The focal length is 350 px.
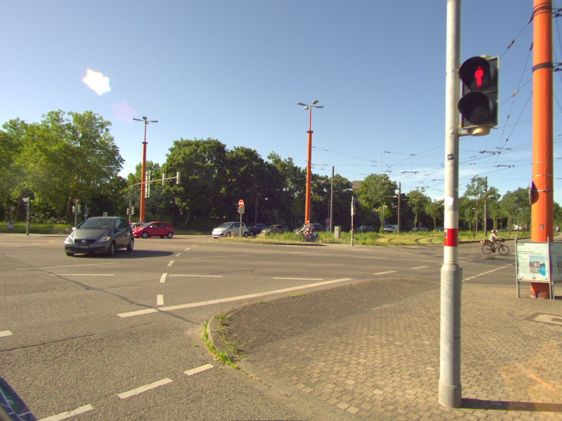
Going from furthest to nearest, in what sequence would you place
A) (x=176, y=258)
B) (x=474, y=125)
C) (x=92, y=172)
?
(x=92, y=172), (x=176, y=258), (x=474, y=125)

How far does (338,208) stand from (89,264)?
201ft

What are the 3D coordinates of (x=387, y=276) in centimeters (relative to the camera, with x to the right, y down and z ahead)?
(355, 213, 1175)

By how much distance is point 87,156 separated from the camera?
2122 inches

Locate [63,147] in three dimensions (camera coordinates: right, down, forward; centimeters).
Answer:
(-3113, -875, 4939)

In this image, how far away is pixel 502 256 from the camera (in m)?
24.4

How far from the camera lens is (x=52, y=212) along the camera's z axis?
56.3 metres

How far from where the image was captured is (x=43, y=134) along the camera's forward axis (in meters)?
50.0

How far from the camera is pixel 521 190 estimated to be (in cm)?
6733

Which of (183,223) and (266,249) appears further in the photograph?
(183,223)

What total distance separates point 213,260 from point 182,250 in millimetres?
5771

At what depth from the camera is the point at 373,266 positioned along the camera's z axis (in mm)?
14619

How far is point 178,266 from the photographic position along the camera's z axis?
12311mm

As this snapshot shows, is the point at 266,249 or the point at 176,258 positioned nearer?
the point at 176,258

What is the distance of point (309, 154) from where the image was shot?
32486mm

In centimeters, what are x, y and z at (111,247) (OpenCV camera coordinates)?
(-706, 149, 1446)

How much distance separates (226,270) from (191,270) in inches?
45.2

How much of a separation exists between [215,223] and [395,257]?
38.9 meters

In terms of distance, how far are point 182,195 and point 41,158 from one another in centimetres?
1975

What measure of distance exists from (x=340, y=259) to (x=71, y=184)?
1776 inches

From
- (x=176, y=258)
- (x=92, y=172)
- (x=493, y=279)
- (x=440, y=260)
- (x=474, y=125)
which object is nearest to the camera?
(x=474, y=125)

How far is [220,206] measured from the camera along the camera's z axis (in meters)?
50.8

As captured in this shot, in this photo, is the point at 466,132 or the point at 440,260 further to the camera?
the point at 440,260
